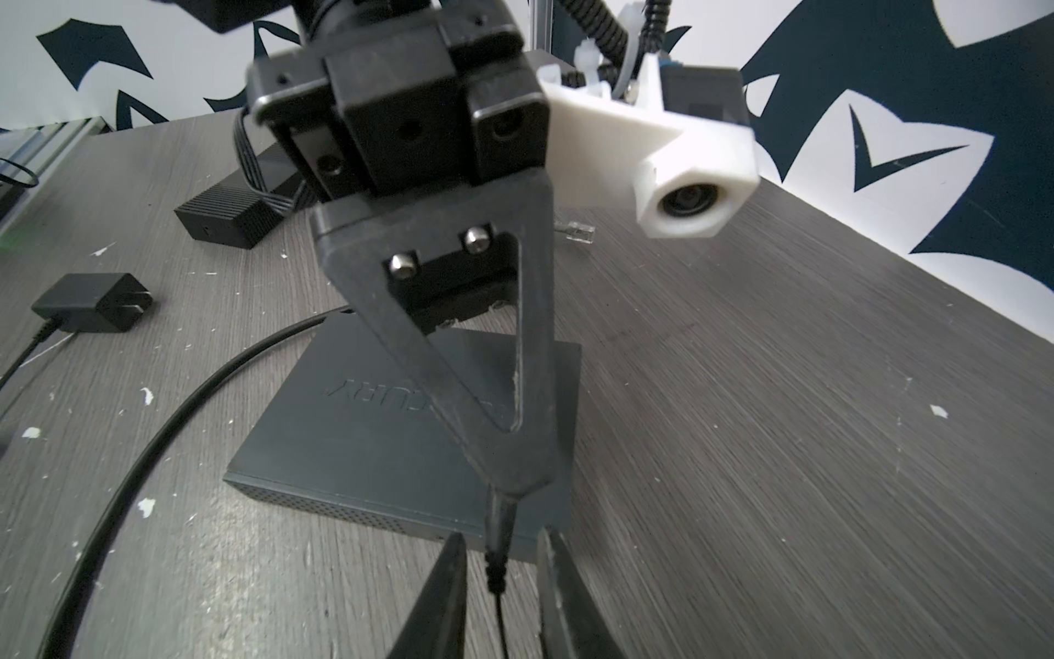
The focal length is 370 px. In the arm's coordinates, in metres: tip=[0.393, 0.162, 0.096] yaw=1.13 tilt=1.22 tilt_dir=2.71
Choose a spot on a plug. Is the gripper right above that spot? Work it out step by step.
Plug: pixel (100, 300)
Where the gripper would land: (507, 607)
Gap right in the image ≈ -0.279 m
Gap up in the image ≈ 0.166 m
Image right, in the arm's axes = (cos(yaw), sin(yaw)) = (cos(1.13), sin(1.13)) = (0.427, 0.904)
Image up, in the arm's axes = (-sin(yaw), cos(yaw)) = (-0.904, 0.427)
Move = gap right * image right + gap up * image up = -0.279 * (0.427, 0.904) + 0.166 * (-0.904, 0.427) = (-0.269, -0.181) m
Target = tip + move = (0.393, 0.162) + (-0.269, -0.181) = (0.124, -0.019) m
Distance to move = sqrt((-0.269)^2 + (-0.181)^2) = 0.324 m
Lined up (within 0.02 m)? 0.324 >= 0.02, so no
